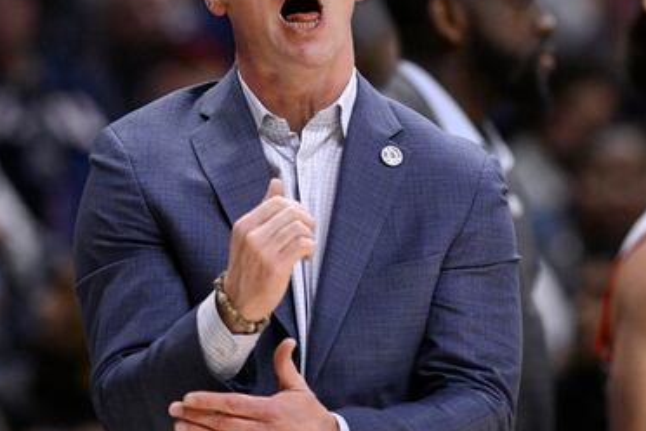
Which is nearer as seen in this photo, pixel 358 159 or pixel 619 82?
pixel 358 159

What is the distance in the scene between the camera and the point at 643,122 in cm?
2163

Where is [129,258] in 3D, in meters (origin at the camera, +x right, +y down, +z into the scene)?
(-0.35, 0.08, 7.35)

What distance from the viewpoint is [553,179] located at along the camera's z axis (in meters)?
20.9

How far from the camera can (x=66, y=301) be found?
1518cm

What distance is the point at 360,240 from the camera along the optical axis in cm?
741

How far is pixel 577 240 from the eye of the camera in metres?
19.7

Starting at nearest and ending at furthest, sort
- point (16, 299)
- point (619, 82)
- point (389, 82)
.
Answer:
point (389, 82), point (16, 299), point (619, 82)

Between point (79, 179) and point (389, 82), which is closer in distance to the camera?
point (389, 82)

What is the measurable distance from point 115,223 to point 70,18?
12684 mm

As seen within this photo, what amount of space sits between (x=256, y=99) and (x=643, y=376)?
11.3 feet

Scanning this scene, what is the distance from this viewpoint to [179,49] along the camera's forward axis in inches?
727

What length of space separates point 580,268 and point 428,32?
7.52 metres

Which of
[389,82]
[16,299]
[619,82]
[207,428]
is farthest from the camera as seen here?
[619,82]

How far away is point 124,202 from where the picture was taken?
24.3ft

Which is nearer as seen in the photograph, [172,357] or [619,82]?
[172,357]

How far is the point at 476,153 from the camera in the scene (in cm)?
778

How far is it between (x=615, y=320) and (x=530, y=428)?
0.49m

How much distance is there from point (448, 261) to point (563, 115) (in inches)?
553

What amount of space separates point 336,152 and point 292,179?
11cm

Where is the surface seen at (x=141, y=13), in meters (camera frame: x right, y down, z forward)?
(-0.87, -0.97, 19.48)

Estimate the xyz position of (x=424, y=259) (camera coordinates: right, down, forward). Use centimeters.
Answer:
(18, 8, 741)

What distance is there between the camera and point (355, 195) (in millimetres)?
7496
